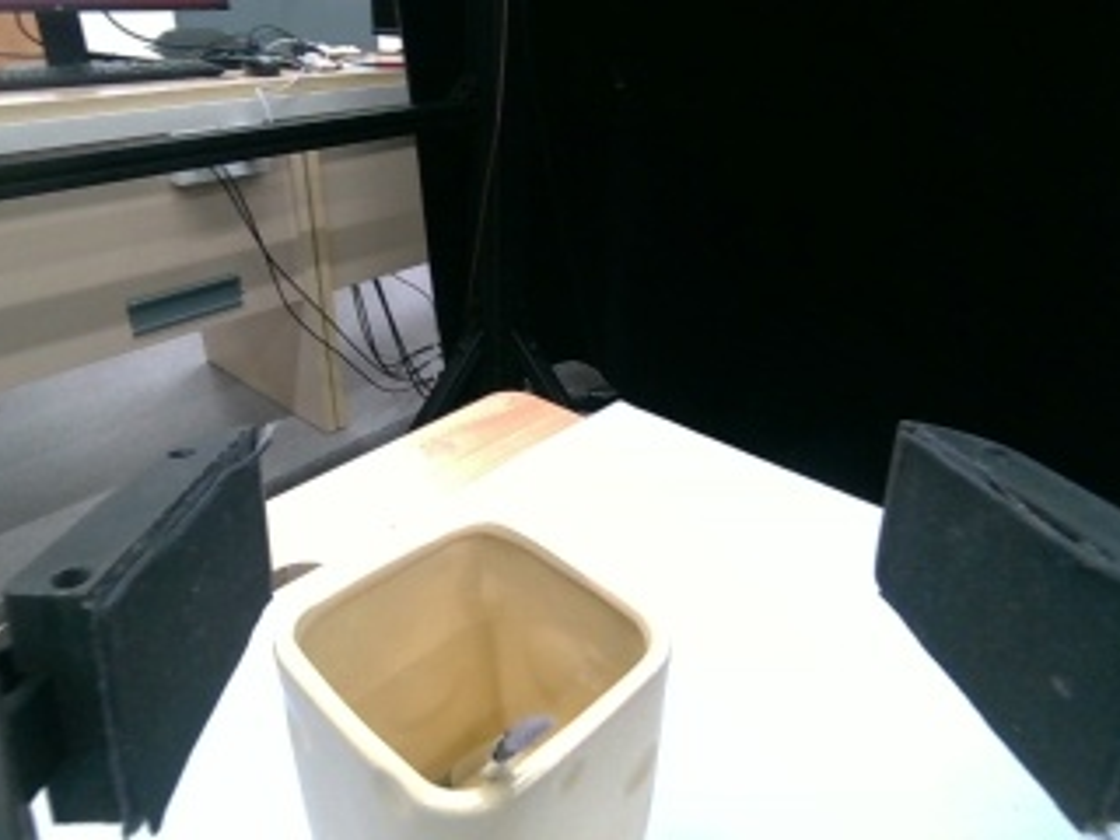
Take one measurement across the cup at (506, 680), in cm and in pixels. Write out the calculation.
Physical size: about 9.2 cm
Edge pixels: (281, 680), (666, 680)
Size in pixels = 666 - 281 = 385 px
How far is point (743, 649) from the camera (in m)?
0.33
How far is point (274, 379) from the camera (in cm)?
182.4
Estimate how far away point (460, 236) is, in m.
1.35
